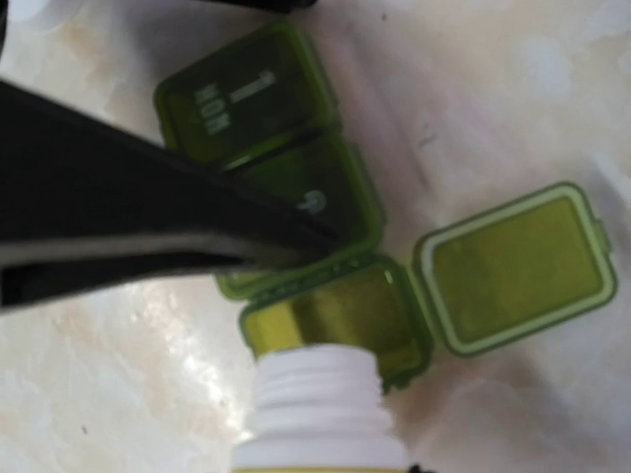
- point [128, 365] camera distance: 14.5 cm
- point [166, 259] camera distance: 9.5 cm
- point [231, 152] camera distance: 11.3 cm
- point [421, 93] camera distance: 12.8 cm
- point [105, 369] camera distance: 14.7 cm
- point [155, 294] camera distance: 14.4 cm
